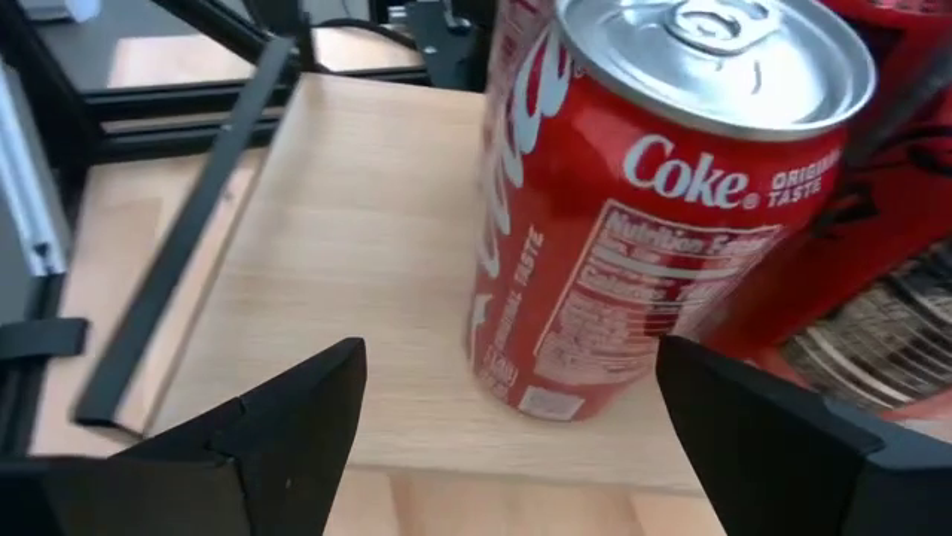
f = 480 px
Q: Please state the horizontal and vertical adjustment that aligns the gripper's axis with the can lid.
A. right: 4 cm and down: 6 cm B. left: 4 cm and down: 6 cm C. left: 4 cm and up: 6 cm D. right: 4 cm and up: 6 cm
A: D. right: 4 cm and up: 6 cm
Q: Should the jaws be shifted right to match up with the thin dark bar at (94, 414)?
A. No B. Yes
A: A. No
Q: Compute the x-y correction (tool frame, no approach) needed to point the gripper at the red Coca-Cola can at (665, 148).
A. right: 2 cm and down: 5 cm B. left: 2 cm and up: 5 cm C. right: 2 cm and up: 5 cm D. left: 2 cm and down: 5 cm
A: C. right: 2 cm and up: 5 cm
